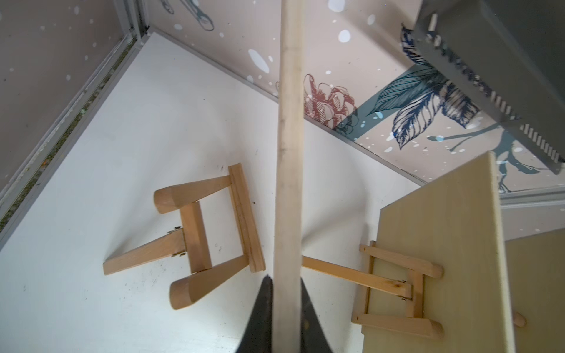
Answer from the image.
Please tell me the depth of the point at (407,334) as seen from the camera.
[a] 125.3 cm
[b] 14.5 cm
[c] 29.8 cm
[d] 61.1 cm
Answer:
c
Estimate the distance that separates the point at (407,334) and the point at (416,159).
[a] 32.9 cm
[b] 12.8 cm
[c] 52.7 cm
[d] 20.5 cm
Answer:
c
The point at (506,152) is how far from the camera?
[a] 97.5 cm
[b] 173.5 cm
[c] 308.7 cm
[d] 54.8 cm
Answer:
d
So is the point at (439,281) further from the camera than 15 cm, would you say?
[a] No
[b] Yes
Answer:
b
